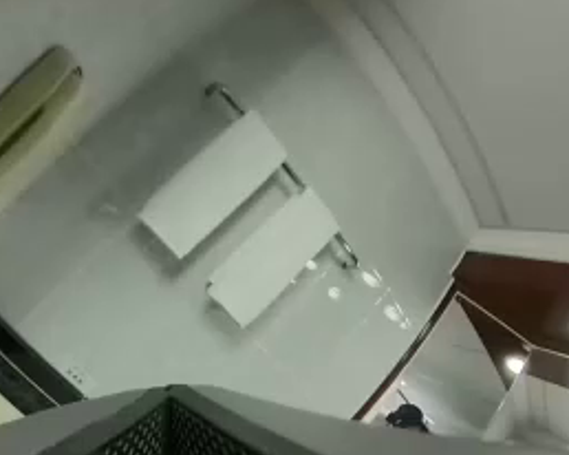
### Find the depth of point (442, 195). A rough figure will do.
1.23 metres

### What depth does the camera see point (353, 274) at? A rough figure will do.
1.03 metres

### Does point (164, 286) lie beyond 0.95 metres of the camera? Answer yes or no.
no

### How far does point (164, 286) sit from point (353, 274)? A rough figure will do.
0.56 metres

### Estimate the extra distance from the camera to point (364, 160) compared with point (12, 319). A rough figure will do.
0.47 metres

